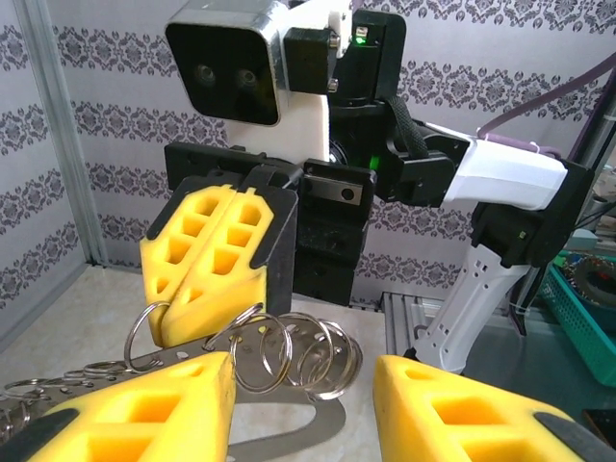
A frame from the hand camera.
**Work out how far pixel (183, 231) is from the camera's viewpoint.**
14.8 cm

**How far from the camera would you say pixel (79, 300) is?**
80.8 cm

**How much distance separates the camera from pixel (584, 407)?**
67.0 cm

**nearer the camera? pixel (322, 56) or pixel (358, 296)**
pixel (322, 56)

**I'd like the distance from the camera to pixel (105, 228).**
93.4 cm

**I want to know how far pixel (39, 48) is from the camera.**
70.0 cm

